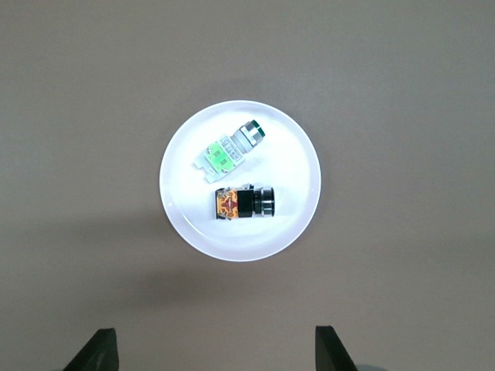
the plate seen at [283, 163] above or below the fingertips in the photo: above
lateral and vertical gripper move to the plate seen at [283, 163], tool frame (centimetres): 6.7 right, then 8.7 up
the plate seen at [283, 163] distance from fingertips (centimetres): 26.9
